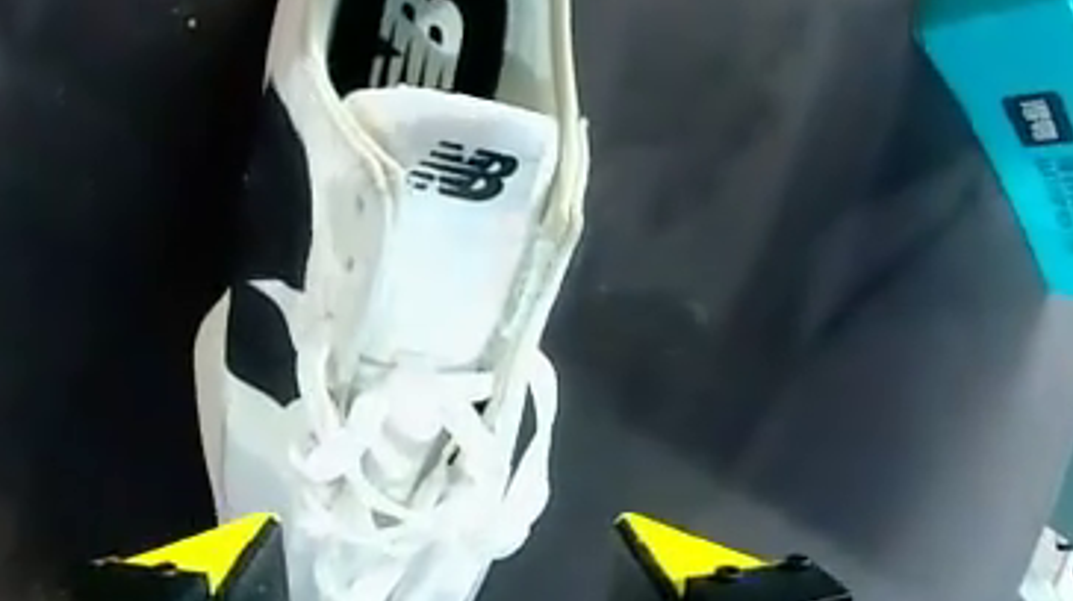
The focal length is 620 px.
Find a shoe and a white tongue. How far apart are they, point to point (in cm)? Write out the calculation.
Shoe: pixel (378, 381), depth ≈ 13.1 cm
White tongue: pixel (476, 157), depth ≈ 12.1 cm
Gap across the image ≈ 5.0 cm
Depth gap = 13.1 - 12.1 = 1.0 cm
Distance = √(gap across the image² + depth gap²) = √(5.0² + 1.0²) = 5.1 cm
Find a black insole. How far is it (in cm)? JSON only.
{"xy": [423, 10], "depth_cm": 19.7}
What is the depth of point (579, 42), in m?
0.26
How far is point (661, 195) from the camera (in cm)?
27.2
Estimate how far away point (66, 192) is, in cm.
20.5
